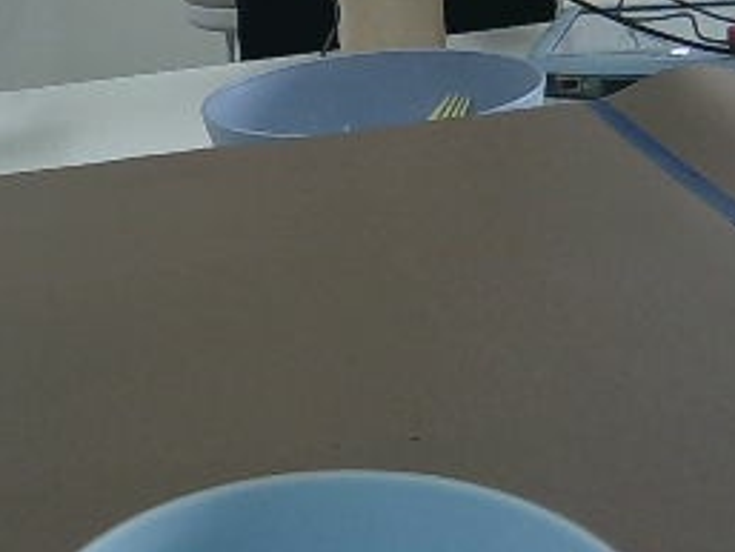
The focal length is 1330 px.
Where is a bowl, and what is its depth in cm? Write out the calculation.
Position in the image: (327, 95)
Endpoints: (201, 110), (539, 68)
Size in the image = sqrt((539 - 201)**2 + (110 - 68)**2) = 341 px
Real size ~ 19.9 cm
Depth = focal length * real size / size in the image = 1330 * 19.9 / 341 = 77.6 cm
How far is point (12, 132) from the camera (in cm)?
117.2
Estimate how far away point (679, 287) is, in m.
0.44
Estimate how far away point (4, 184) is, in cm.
64.4
